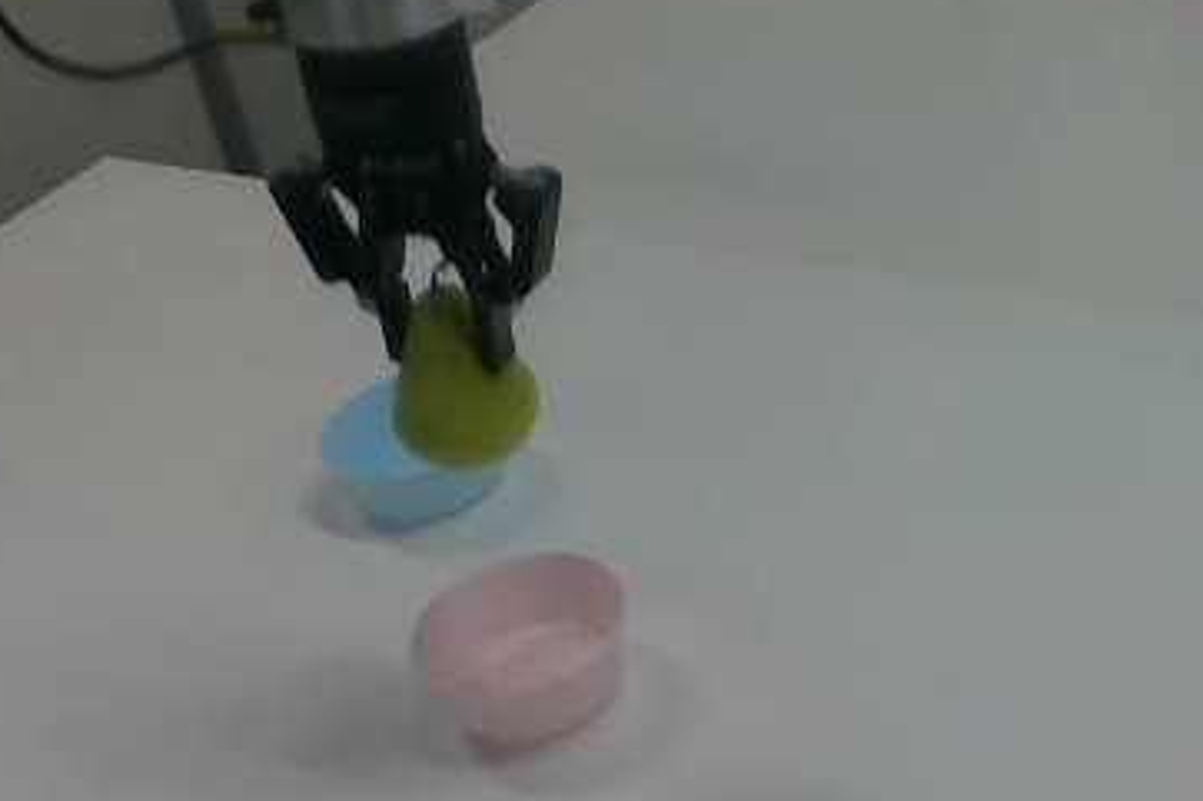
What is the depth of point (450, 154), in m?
0.918
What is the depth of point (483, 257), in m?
0.966
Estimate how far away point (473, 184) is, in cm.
92.3
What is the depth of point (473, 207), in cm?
93.3
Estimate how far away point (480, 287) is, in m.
0.951
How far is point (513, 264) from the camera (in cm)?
93.9
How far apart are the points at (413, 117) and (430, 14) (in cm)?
4.8
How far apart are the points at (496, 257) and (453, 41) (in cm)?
11.5
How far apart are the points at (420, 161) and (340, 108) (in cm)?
4.8
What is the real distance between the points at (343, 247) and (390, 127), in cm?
11.6
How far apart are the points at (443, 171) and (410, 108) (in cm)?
4.3
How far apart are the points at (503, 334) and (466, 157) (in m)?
0.095
